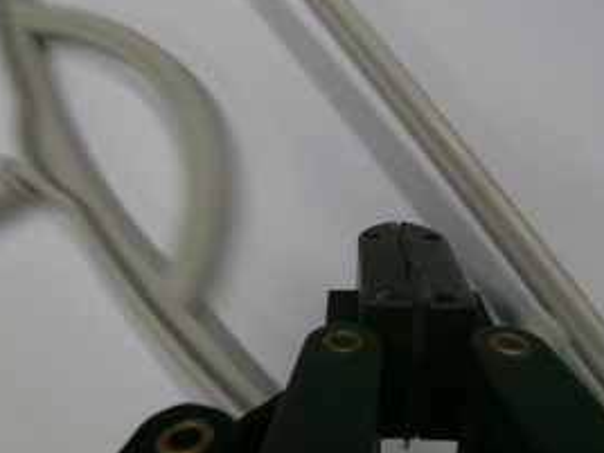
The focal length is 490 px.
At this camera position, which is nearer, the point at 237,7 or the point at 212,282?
the point at 212,282

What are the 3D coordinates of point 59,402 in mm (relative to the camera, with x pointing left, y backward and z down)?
(63, -135, 46)

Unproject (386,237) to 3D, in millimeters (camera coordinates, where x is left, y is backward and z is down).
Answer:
(-20, -113, 3)

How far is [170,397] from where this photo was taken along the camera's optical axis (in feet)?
0.44

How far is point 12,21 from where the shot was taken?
185mm

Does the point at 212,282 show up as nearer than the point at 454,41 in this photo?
Yes

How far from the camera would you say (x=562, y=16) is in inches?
6.86

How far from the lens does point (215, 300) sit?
143mm

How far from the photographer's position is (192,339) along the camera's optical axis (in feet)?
0.46

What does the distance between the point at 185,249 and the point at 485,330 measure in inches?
3.85

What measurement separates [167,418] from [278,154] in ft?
0.35

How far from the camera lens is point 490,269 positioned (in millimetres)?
141

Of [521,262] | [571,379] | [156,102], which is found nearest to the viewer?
[571,379]

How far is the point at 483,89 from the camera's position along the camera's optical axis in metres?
0.16

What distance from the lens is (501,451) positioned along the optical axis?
62 millimetres

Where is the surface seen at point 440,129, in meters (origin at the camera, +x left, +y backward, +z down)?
(-0.046, -0.159, -0.032)

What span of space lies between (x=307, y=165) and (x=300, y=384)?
3.95 inches

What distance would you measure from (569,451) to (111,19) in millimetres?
193

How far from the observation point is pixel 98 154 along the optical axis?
0.535ft

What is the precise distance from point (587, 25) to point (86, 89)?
18.1 centimetres

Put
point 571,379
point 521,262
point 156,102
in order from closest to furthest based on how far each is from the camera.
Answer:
point 571,379 < point 521,262 < point 156,102

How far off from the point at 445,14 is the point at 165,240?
12.8cm

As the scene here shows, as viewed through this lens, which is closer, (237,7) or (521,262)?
(521,262)
